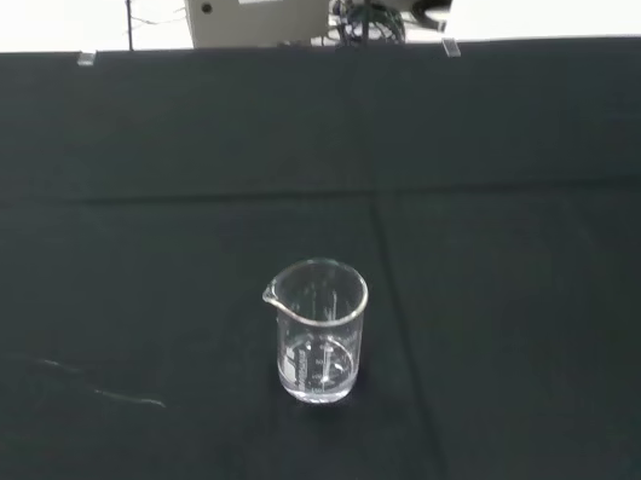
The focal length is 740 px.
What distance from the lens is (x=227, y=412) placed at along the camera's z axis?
1.882 ft

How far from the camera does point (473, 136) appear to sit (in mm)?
871

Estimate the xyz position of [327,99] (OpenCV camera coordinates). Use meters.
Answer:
(0.008, -0.177, 0.927)

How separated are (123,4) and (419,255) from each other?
243.7cm

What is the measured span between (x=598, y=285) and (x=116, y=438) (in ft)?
1.446

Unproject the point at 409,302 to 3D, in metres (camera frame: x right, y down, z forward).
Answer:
(0.080, 0.057, 0.667)

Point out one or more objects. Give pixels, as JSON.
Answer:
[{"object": "single beaker", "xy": [321, 331]}]

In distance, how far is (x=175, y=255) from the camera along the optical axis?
0.706 meters

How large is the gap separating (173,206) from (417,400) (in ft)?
1.084

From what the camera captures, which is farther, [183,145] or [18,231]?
[183,145]

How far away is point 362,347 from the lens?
62.5cm

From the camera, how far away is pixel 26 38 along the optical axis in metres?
2.575

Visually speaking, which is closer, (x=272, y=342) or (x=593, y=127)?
(x=272, y=342)

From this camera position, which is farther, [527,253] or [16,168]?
[16,168]

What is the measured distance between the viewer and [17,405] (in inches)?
22.61

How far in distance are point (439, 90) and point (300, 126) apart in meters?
0.196

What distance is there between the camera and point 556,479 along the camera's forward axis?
1.772 ft

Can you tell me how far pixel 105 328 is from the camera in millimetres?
636
